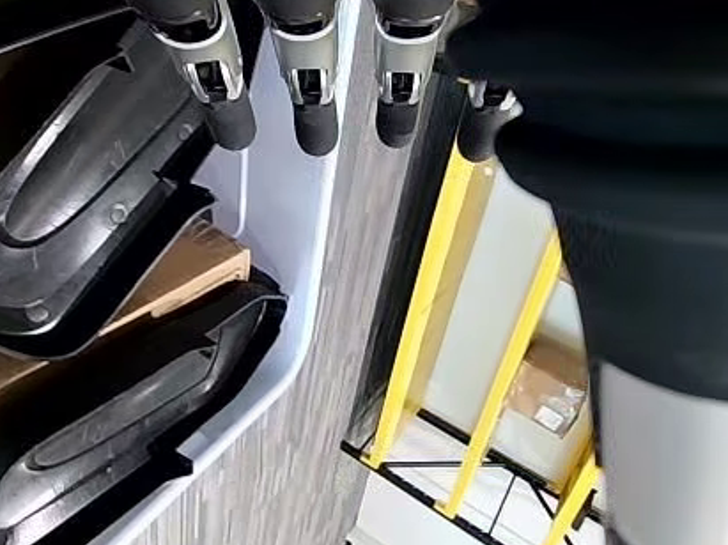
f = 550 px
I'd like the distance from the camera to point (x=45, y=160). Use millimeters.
It's about 334 mm away.
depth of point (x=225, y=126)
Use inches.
It's about 6.8 in away.
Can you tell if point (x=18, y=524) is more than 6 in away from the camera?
Yes.
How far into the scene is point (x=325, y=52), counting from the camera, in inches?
It's 6.0 in away.
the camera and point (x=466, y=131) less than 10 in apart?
Yes.
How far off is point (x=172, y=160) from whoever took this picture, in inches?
Estimated at 16.3 in.
